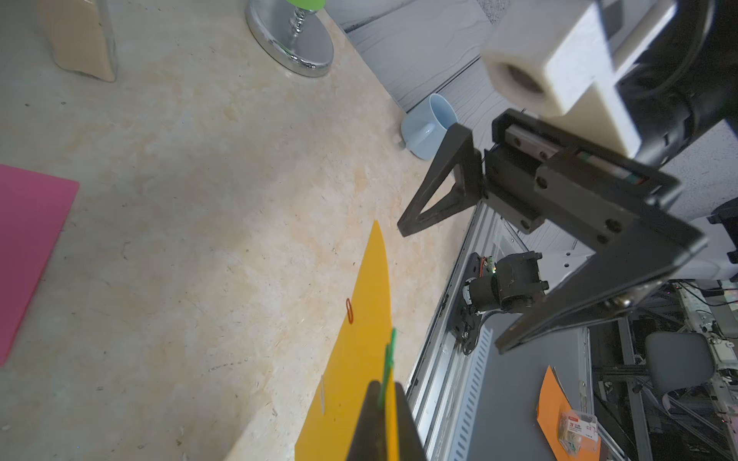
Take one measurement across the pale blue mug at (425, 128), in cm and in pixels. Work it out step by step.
Real span ≈ 13.1 cm
Opposite edges: (410, 150), (445, 99)
Span in pixels = √((445 - 410)² + (150 - 99)²) = 62 px
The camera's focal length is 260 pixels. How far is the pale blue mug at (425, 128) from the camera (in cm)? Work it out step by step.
Depth = focal length × real span / span in pixels = 260 × 13.1 / 62 = 54.9 cm
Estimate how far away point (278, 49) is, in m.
0.408
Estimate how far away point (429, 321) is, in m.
0.448
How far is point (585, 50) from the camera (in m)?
0.082
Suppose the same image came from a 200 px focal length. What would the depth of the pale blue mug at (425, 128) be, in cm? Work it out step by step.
Depth = focal length × real span / span in pixels = 200 × 13.1 / 62 = 42.3 cm
